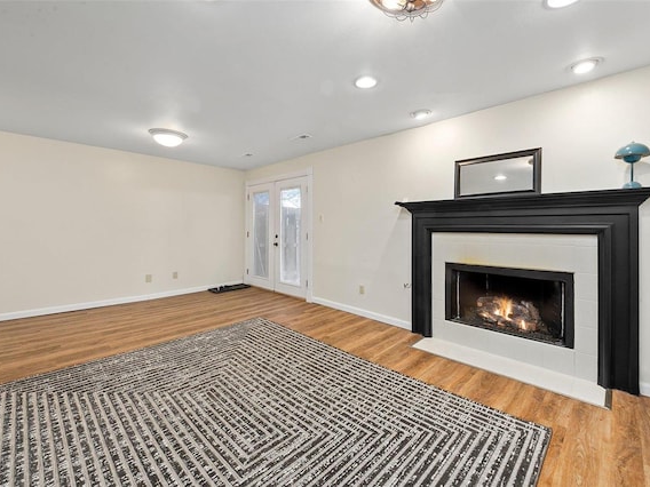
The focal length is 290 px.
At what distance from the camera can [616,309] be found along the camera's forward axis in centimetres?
217

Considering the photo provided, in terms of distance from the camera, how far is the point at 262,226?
226 inches

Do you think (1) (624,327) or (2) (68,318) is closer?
(1) (624,327)

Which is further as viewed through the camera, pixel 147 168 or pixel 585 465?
pixel 147 168

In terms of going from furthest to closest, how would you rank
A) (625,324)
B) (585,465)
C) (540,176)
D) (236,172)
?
(236,172) > (540,176) > (625,324) > (585,465)

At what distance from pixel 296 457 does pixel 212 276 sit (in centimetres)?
460

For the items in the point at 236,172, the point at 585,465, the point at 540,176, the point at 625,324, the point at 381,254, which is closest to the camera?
the point at 585,465

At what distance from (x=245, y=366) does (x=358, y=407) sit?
41.5 inches

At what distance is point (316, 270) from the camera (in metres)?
4.60

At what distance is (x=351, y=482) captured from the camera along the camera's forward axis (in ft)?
4.49

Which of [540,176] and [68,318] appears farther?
[68,318]

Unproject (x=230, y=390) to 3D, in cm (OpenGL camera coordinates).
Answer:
(-68, -106, -213)

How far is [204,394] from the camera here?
2.06 m

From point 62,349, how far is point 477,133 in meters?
4.52

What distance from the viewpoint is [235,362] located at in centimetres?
255

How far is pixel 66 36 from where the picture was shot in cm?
177

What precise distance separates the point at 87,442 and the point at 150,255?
3702 mm

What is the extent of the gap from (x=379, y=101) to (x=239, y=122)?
5.08 feet

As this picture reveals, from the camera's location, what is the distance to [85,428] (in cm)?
170

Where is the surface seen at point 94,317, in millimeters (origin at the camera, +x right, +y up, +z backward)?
(-3008, -963, -3832)

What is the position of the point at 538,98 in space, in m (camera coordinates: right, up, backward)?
(1.83, 1.24, -2.53)

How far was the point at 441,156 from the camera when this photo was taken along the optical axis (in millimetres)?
3151

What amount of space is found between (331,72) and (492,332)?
2654 mm
